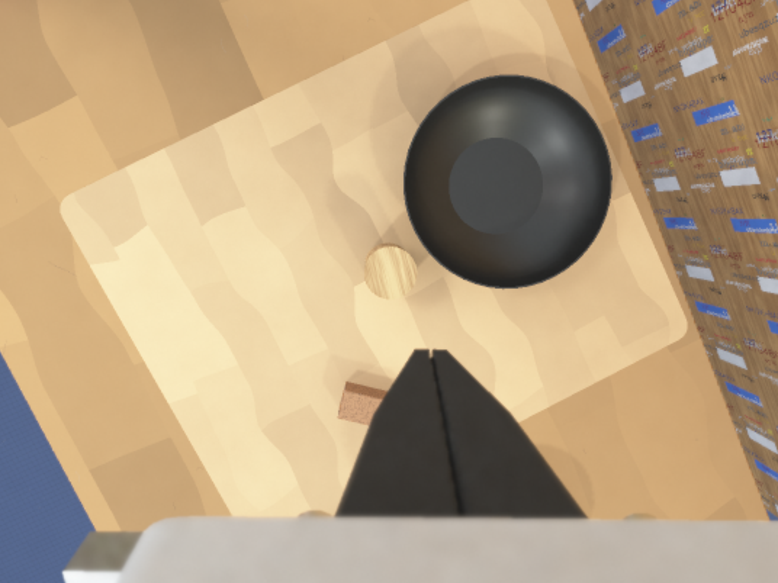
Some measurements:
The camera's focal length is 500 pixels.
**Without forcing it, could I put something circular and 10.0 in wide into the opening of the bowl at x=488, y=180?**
No.

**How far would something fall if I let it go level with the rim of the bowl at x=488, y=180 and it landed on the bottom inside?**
About 1.4 in.

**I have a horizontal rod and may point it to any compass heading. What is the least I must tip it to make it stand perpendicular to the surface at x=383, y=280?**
About 90°.

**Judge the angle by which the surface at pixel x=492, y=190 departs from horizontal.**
About 0°.

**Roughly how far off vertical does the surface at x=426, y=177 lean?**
About 57°.

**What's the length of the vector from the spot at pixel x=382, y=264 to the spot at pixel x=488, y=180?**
About 4.5 in.

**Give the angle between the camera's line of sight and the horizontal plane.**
About 81°.

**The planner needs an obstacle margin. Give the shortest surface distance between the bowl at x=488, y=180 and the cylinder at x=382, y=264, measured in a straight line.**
About 0.5 in.

